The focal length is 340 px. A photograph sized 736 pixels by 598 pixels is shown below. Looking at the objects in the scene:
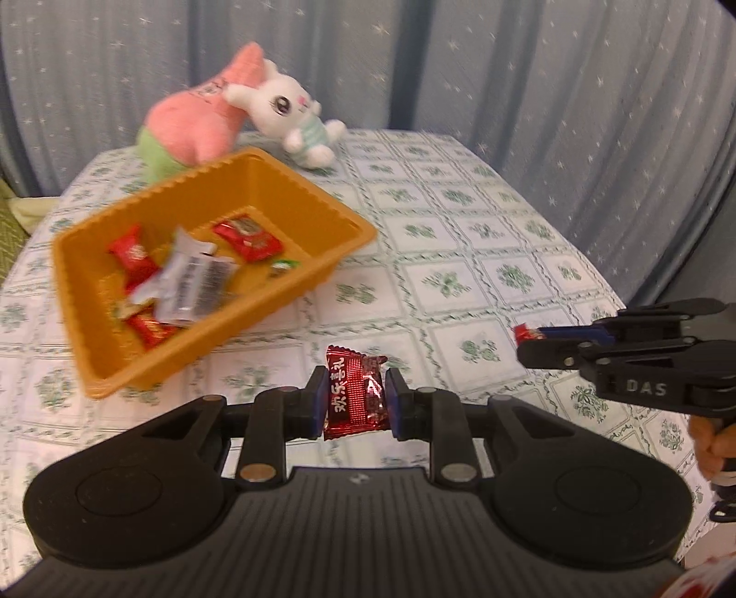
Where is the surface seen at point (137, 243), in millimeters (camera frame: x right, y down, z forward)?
(-225, -49, 293)

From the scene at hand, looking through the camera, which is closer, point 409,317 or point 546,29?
point 409,317

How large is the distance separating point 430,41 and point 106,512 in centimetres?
83.8

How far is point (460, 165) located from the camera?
58.8 cm

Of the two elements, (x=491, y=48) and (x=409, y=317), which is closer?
(x=409, y=317)

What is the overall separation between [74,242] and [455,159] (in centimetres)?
62.6

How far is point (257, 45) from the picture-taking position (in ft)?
1.281

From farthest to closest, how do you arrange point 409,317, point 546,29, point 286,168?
1. point 546,29
2. point 286,168
3. point 409,317

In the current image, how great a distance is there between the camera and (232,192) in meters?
0.381

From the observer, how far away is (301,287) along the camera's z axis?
30.3 centimetres

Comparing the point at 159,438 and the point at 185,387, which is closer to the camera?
the point at 159,438

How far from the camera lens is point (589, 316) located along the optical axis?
354 mm

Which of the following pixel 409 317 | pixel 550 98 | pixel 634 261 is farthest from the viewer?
pixel 634 261

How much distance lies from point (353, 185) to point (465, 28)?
1.586 ft

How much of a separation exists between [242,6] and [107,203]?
0.498 m

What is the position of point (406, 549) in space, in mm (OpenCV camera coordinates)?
(7, 40, 41)

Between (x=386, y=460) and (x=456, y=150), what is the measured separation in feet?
2.006

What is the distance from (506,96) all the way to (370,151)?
431 millimetres

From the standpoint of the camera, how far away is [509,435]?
0.233 ft

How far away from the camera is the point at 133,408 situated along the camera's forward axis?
8.70 inches

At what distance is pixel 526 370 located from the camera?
294mm

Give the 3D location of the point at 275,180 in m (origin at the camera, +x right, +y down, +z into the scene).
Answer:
(-0.094, -0.125, 0.364)

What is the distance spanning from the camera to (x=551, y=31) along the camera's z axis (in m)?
0.528
